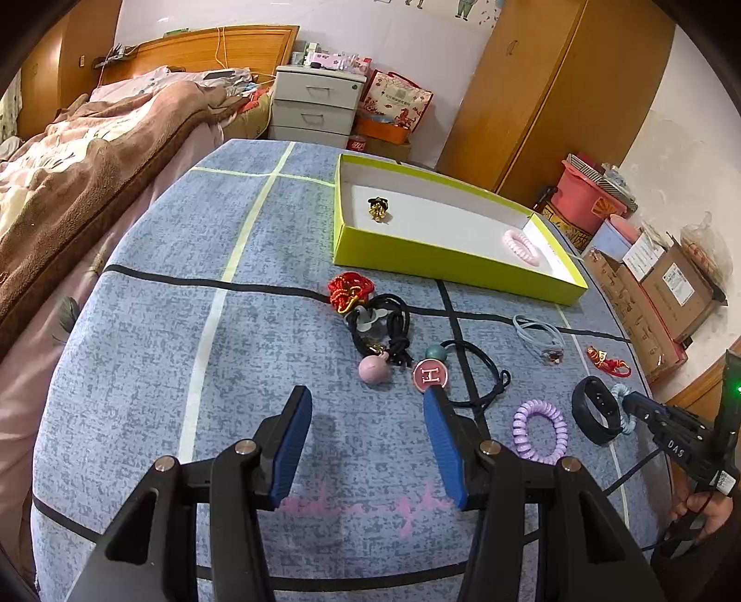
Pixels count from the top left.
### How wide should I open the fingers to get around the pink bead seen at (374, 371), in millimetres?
16 millimetres.

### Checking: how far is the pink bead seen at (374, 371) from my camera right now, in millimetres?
145 millimetres.

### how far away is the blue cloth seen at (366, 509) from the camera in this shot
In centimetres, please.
10.6 centimetres.

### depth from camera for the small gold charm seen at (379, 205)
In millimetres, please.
244 millimetres.

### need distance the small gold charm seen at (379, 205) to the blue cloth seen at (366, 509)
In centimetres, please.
23.2 centimetres.

